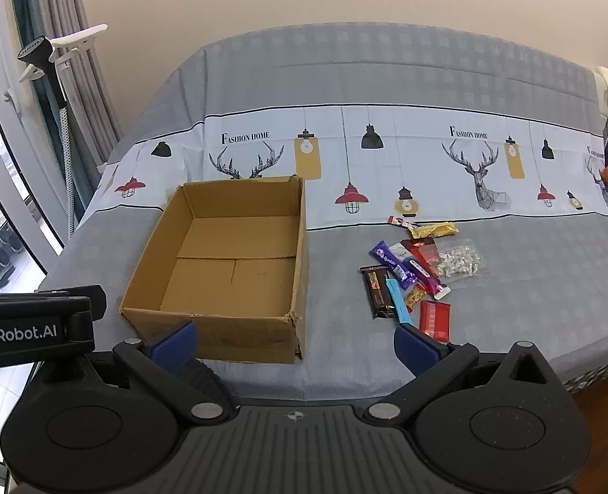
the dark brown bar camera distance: 54.5 cm.
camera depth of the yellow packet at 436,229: 63.3 cm.
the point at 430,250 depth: 60.0 cm.
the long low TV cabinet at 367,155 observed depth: No long low TV cabinet in view.
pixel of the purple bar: 394,264
